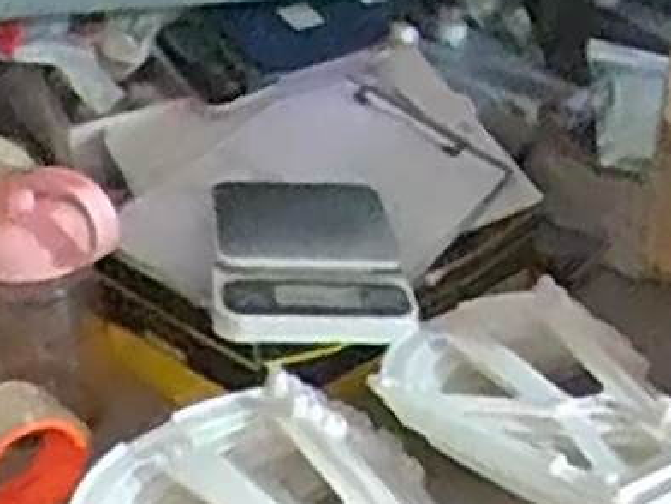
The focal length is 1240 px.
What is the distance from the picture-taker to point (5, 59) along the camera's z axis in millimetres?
1131

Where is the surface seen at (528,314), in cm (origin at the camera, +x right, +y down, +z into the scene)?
(15.6, 5.1, 99.6)

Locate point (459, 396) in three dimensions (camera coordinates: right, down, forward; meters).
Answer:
(0.090, 0.105, 0.896)

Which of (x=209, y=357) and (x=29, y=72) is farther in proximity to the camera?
(x=29, y=72)

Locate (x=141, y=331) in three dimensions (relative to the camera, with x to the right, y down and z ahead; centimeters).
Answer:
(-14.7, 6.0, 95.3)

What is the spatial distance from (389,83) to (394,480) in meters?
0.450

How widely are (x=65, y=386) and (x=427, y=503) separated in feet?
0.934

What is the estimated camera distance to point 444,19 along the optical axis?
188.1cm

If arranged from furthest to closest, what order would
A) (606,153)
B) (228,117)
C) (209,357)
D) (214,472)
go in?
(606,153), (228,117), (209,357), (214,472)

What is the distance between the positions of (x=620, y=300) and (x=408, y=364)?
441 mm

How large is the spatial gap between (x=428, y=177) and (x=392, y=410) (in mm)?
295

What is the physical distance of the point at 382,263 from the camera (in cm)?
91.7

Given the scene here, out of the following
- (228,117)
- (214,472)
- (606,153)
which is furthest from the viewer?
(606,153)

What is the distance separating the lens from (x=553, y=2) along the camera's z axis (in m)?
2.038

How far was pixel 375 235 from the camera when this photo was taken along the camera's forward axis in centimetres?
97.7

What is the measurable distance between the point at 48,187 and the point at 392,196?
0.332 metres

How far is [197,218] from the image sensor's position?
3.176ft

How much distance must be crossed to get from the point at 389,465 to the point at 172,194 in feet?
0.992

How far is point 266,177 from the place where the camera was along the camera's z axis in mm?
1036

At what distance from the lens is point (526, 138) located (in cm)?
130.1

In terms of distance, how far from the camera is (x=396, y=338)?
894 millimetres

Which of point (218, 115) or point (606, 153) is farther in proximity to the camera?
point (606, 153)

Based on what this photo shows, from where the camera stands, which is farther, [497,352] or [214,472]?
[497,352]
